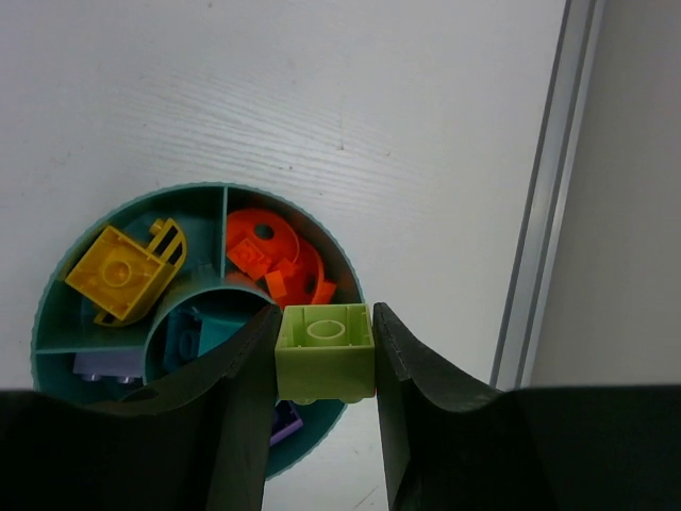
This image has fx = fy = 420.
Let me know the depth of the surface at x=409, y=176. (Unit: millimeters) 321
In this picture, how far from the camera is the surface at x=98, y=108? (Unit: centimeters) 24.7
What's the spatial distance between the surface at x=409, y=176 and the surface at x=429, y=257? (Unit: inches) 2.6
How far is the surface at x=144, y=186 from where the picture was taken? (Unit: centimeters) 25.9
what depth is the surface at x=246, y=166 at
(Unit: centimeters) 27.9
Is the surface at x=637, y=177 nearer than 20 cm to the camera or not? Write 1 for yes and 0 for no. 0
